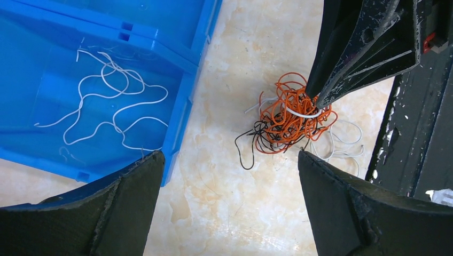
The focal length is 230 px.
**Question:** Find the left/right offset of the blue bin at (43,98) relative to the tips of the gripper. In inches, please. Leave out the unit. Use signs: + is right.
**Answer:** -10.7

**Question:** How far ahead of the fingertips, along the approach axis, is the blue bin at (43,98)? In inches, please. Leave out the unit.
**Answer:** 6.4

